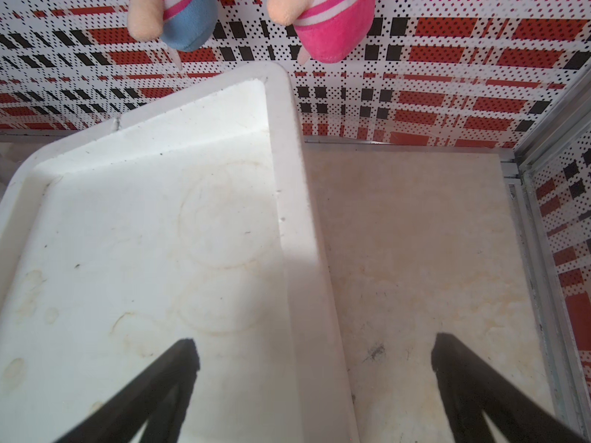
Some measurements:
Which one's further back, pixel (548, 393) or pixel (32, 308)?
pixel (548, 393)
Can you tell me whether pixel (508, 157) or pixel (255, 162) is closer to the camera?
pixel (255, 162)
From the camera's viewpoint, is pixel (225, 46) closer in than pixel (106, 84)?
yes
